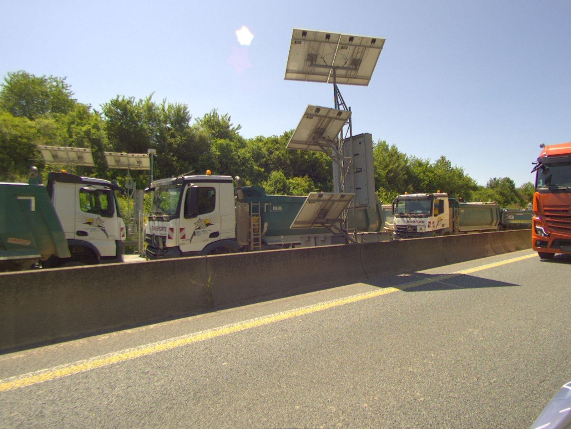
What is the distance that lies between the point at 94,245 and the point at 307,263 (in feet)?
22.3

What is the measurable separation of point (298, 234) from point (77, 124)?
3114cm

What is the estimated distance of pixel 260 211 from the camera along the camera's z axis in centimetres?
1073

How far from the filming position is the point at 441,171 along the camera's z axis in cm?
6261

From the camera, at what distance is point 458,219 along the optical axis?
18.8 metres

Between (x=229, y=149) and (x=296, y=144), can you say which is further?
(x=229, y=149)

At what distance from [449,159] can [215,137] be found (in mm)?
46700

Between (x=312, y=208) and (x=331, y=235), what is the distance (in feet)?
3.12

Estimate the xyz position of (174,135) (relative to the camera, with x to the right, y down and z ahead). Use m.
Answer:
(-11.96, -8.21, 38.28)

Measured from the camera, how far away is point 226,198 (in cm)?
1005

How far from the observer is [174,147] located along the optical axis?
1436 inches

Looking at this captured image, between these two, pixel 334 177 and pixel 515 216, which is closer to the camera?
pixel 334 177

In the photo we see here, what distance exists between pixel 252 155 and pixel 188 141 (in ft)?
24.8

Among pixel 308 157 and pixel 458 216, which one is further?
pixel 308 157

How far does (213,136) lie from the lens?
141ft

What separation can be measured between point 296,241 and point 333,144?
130 inches

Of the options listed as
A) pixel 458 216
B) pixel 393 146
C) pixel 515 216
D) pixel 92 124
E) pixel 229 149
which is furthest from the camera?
pixel 393 146

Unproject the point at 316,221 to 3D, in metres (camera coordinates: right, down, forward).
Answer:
(0.87, 0.19, 9.94)

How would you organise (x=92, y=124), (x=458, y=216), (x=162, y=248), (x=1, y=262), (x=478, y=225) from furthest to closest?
(x=92, y=124) → (x=478, y=225) → (x=458, y=216) → (x=162, y=248) → (x=1, y=262)

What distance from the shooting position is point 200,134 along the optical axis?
129 feet

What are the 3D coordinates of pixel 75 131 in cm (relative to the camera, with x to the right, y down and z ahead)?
(-1891, -715, 3202)

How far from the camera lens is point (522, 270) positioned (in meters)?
9.20

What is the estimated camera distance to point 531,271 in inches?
352
